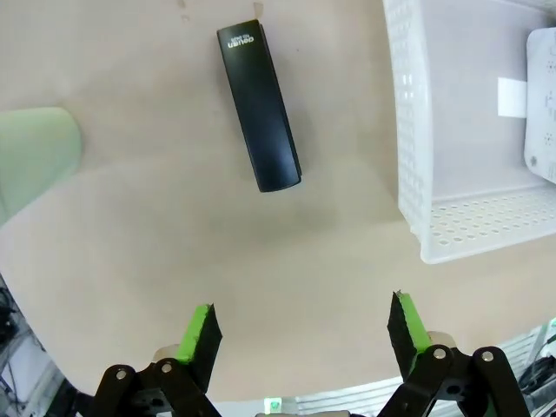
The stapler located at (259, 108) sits 18.4 cm from the camera.
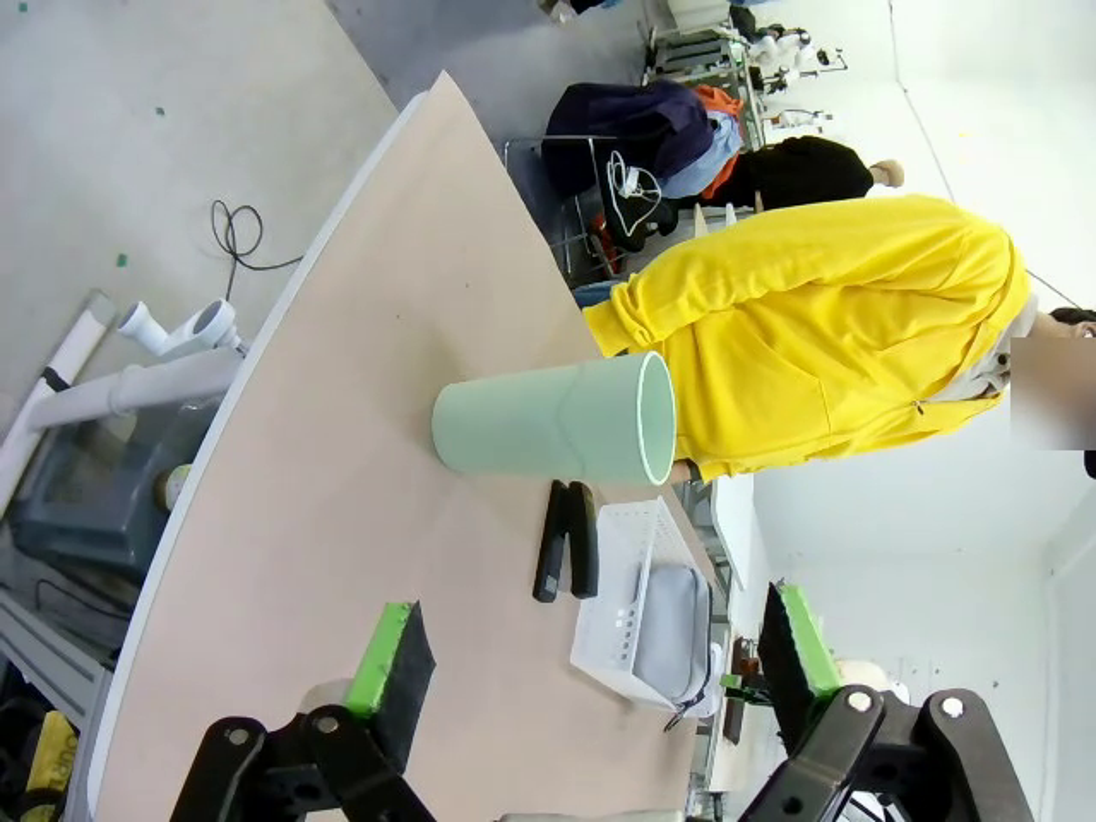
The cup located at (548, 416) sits 39.3 cm from the camera.
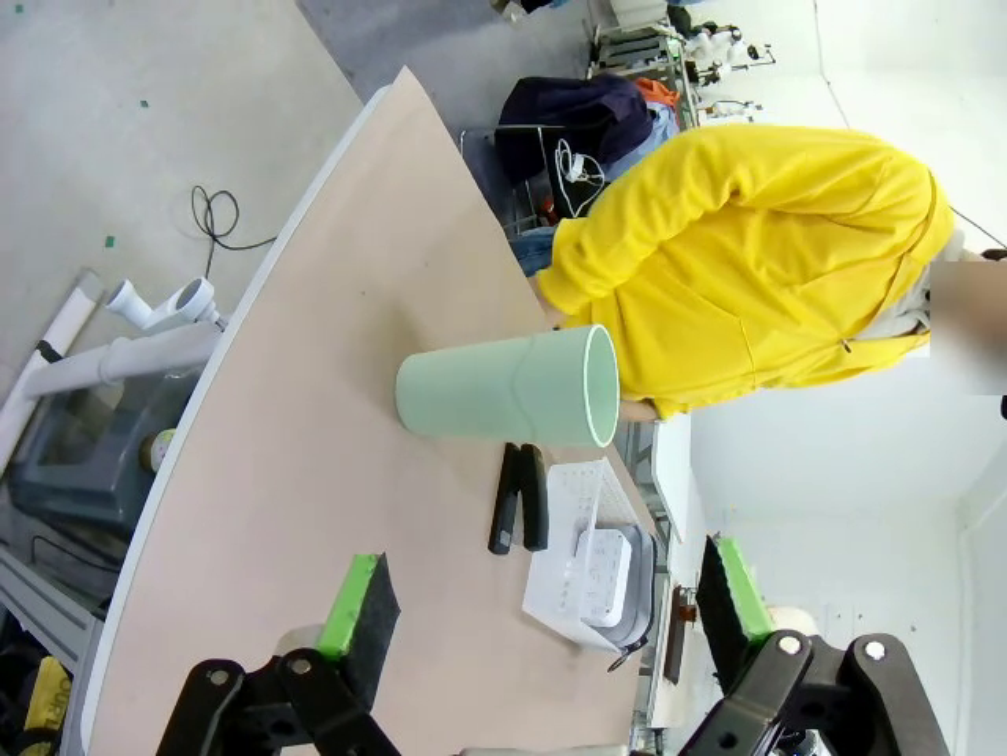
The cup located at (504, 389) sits 39.3 cm from the camera.
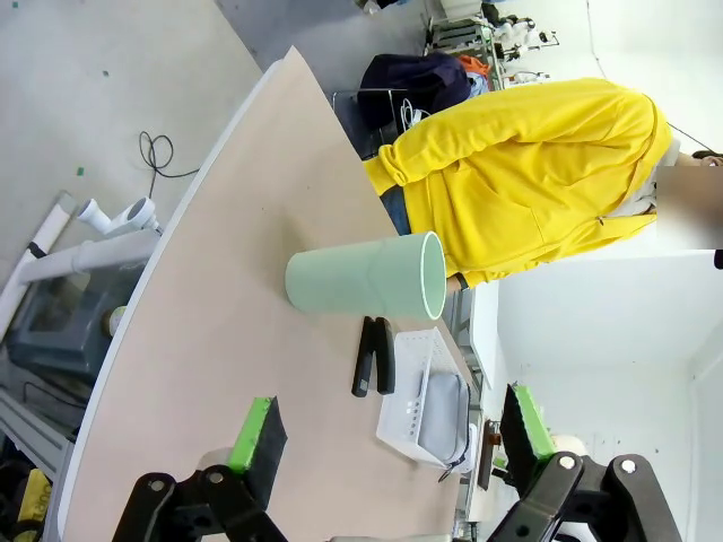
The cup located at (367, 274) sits 38.9 cm from the camera.
